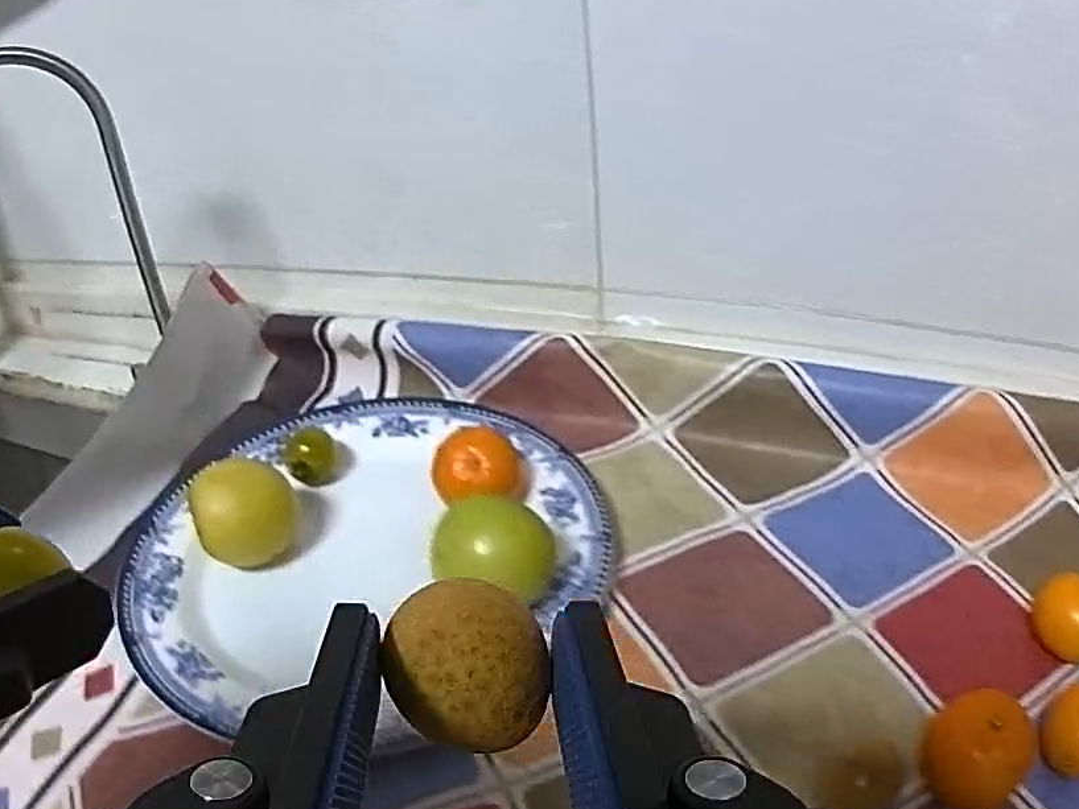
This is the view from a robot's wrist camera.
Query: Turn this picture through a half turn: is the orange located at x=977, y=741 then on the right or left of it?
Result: Left.
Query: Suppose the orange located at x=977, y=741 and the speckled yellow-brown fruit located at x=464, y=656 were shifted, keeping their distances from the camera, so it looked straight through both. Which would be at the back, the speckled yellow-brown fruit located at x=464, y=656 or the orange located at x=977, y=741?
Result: The orange.
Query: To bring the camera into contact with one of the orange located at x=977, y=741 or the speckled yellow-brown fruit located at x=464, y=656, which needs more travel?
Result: The orange.
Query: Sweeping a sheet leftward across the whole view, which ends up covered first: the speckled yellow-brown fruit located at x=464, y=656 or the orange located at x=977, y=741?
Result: The orange.
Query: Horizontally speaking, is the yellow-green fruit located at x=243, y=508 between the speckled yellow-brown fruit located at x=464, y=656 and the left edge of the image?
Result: Yes.
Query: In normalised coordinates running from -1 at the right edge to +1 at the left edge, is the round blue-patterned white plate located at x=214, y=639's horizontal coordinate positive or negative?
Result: Positive.
